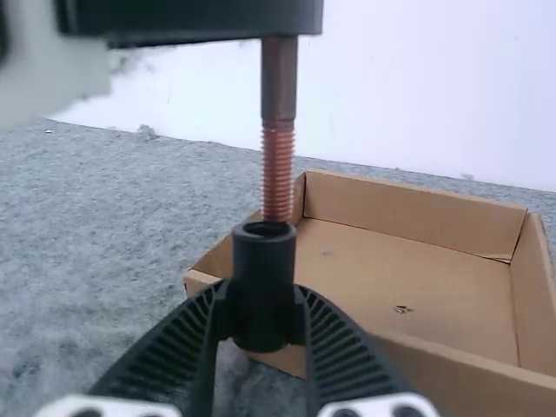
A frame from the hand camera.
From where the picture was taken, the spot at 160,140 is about 23.5 inches away.
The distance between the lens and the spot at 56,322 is 8.6 inches.
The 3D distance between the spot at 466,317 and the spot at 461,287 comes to 1.2 inches.
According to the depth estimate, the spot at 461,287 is 10.5 inches from the camera.
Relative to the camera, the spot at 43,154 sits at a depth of 20.0 inches.
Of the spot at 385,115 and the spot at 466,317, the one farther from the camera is the spot at 385,115.
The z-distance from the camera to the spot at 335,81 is 19.0 inches.
